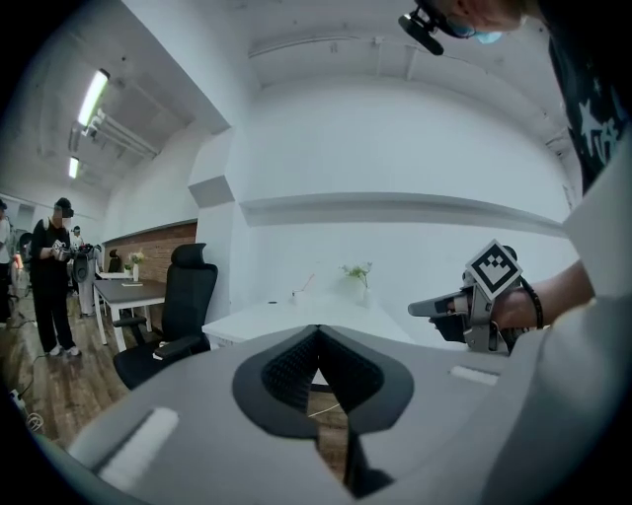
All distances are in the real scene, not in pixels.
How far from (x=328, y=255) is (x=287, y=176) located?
0.623m

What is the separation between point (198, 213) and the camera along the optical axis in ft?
3.404

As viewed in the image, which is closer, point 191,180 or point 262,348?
point 262,348

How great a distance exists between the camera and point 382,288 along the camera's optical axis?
94.0 cm

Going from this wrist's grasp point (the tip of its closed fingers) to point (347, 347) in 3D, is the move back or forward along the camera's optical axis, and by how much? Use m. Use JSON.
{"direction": "back", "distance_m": 0.037}

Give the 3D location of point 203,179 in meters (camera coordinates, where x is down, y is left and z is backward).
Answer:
(-0.532, 0.817, -0.873)

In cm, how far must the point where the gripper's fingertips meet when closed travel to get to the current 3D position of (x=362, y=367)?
5.1

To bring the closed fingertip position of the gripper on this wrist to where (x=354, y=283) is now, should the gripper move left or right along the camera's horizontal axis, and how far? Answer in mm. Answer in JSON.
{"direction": "right", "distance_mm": 248}

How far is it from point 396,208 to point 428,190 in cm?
25.1

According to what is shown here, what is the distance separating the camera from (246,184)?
1.006m

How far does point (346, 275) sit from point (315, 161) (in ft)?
2.666

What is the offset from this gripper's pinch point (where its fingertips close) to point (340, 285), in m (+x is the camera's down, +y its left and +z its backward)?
(0.177, -0.156, -0.877)

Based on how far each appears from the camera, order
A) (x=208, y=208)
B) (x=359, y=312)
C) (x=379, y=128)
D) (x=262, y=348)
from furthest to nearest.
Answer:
(x=208, y=208) > (x=379, y=128) > (x=359, y=312) > (x=262, y=348)

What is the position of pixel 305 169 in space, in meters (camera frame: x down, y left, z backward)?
(-0.563, 0.070, -0.935)

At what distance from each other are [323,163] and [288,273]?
2.644 ft

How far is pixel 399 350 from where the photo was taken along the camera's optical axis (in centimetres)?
6.4

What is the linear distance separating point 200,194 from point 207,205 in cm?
10.3

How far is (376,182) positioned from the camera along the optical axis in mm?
848

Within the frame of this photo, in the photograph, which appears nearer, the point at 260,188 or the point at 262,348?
the point at 262,348

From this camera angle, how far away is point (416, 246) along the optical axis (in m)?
0.934

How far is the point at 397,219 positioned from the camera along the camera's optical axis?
97.4cm

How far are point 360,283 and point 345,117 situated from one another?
126.3 centimetres

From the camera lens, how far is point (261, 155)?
1.016 m

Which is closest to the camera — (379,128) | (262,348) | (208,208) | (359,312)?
(262,348)

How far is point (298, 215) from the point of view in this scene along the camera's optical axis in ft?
3.569

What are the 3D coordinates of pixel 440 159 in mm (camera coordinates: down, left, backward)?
(-666, -896, -779)

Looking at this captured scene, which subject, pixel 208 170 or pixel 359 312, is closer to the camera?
pixel 359 312
